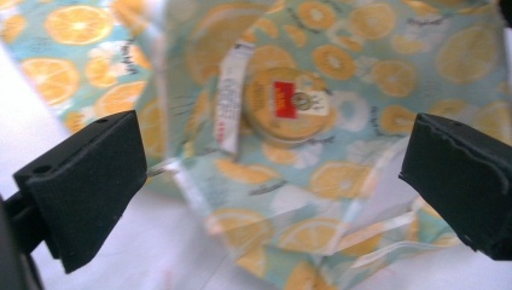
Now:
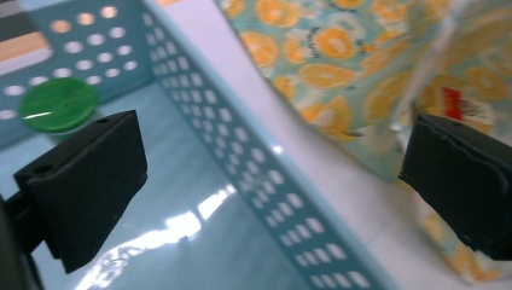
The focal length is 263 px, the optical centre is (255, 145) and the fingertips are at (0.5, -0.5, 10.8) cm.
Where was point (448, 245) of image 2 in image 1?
[276, 279]
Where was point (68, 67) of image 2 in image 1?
out of view
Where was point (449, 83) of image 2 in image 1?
[282, 76]
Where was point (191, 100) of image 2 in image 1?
out of view
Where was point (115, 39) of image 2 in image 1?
out of view
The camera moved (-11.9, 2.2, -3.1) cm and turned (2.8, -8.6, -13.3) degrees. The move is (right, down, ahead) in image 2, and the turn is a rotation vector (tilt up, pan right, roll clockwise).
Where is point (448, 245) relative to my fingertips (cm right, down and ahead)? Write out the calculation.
Match in image 1: (276, 279)
Lens distortion: small
With the camera's turn undone = (276, 279) rotated by (-2.8, 8.6, 13.3) degrees = (283, 304)
Parallax in x = 283 - 448 = -165 px
Pixels from centre = 283 - 255 = 28 px
Depth = (focal length · move right - pixels from centre · move ahead) / parallax = (263 · (-11.9) - 28 · (-3.1)) / (-165) = (-3129.7 - (-86.8)) / (-165) = -3042.9 / (-165) = 18.4 cm
Right of the camera = (x - centre x) · depth / focal length = (448 - 255) · 18.4 / 263 = 13.5 cm
Down from the camera = (y - centre y) · depth / focal length = (245 - 145) · 18.4 / 263 = 7.0 cm
Offset = (right, down, depth) - fingertips = (13.5, 7.0, 18.4) - (0.5, -0.5, 10.8) = (13.0, 7.5, 7.6) cm
Is that point where the fingertips would close? no
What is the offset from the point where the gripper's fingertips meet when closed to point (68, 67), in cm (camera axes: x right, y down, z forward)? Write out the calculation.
Match in image 1: out of view, so can't triangulate
Depth by eye ≈ 18.1 cm
Right of the camera ≈ -13.1 cm
Down from the camera ≈ -5.4 cm
Offset = (right, down, depth) - fingertips = (-13.1, -5.4, 18.1) - (0.5, -0.5, 10.8) = (-13.6, -4.9, 7.3) cm
Is that point where the fingertips would close? no
